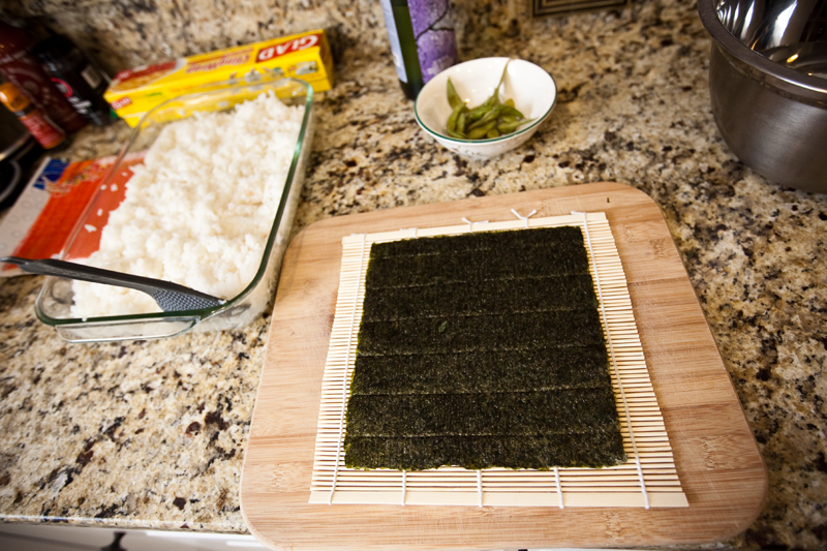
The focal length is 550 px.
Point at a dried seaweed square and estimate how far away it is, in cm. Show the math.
Position in the image: (481, 357)
Edge pixels: (357, 363), (605, 348)
Size in pixels = √((605 - 357)² + (363 - 348)²) = 248 px
Physical size ≈ 19.4 cm
Distance = focal length · physical size / size in pixels = 550 · 19.4 / 248 = 43.0 cm
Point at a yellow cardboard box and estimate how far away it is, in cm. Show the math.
Position in the image: (221, 70)
Edge pixels: (103, 95), (329, 50)
Size in pixels = √((329 - 103)² + (95 - 50)²) = 230 px
Physical size ≈ 27.9 cm
Distance = focal length · physical size / size in pixels = 550 · 27.9 / 230 = 66.7 cm
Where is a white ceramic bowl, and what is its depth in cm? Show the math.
Position in the image: (479, 90)
Edge pixels: (416, 115), (556, 88)
Size in pixels = √((556 - 416)² + (115 - 88)²) = 143 px
Physical size ≈ 14.8 cm
Distance = focal length · physical size / size in pixels = 550 · 14.8 / 143 = 56.9 cm
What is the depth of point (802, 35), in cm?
49.4
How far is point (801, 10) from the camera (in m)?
0.488
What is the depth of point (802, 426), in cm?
37.8
